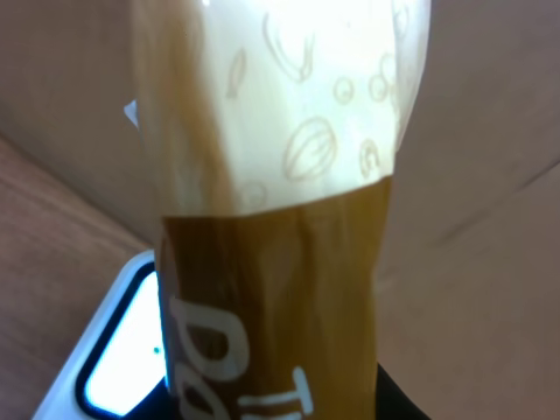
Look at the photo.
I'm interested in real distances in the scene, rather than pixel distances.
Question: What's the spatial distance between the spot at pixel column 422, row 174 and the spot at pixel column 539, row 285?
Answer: 103 mm

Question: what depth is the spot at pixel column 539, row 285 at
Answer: 230 mm

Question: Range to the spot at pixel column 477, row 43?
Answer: 173 mm

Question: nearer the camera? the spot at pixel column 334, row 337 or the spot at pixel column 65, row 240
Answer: the spot at pixel column 334, row 337

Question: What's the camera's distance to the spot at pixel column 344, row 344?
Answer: 65 mm

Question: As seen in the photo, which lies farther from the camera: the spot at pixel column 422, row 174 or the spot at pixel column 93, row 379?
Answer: the spot at pixel column 422, row 174

